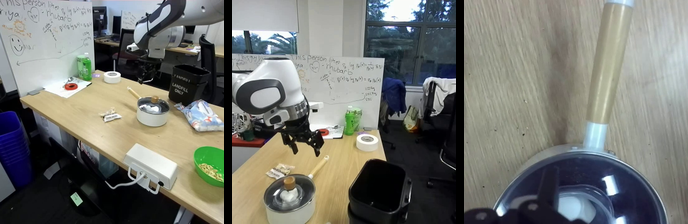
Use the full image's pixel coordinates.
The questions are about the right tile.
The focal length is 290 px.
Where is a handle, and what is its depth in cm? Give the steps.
Position in the image: (609, 65)
Endpoints: (592, 70), (619, 76)
Span in the image = sqrt((619 - 592)^2 + (76 - 70)^2) = 28 px
Physical span ≈ 2.4 cm
Distance = focal length * physical span / span in the image = 290 * 2.4 / 28 = 24.9 cm
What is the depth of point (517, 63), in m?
0.322
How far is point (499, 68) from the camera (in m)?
0.320
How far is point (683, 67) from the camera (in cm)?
34.3
